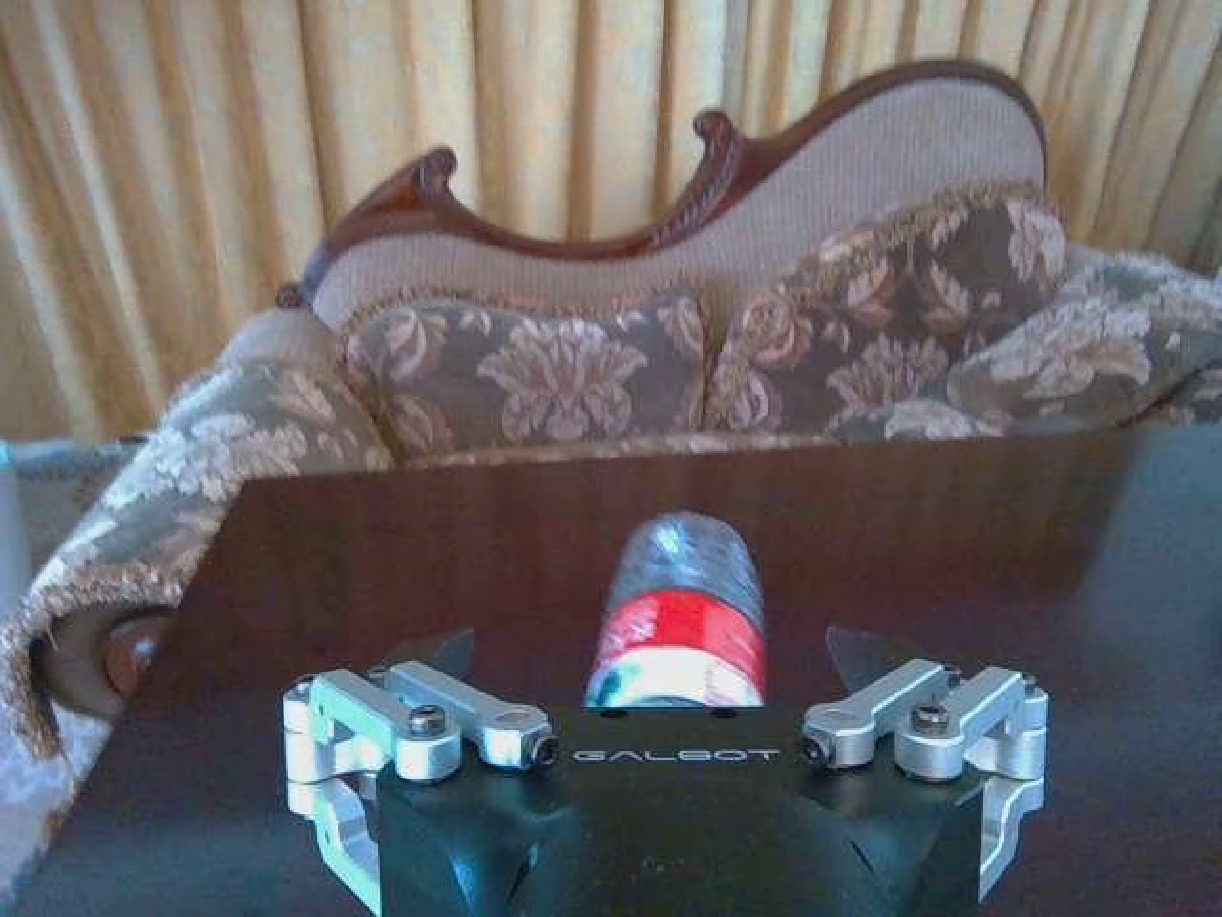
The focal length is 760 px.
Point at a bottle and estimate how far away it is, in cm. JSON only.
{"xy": [680, 644], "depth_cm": 25.8}
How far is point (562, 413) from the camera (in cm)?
141.2
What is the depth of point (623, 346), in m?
1.445
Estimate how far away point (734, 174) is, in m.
1.610
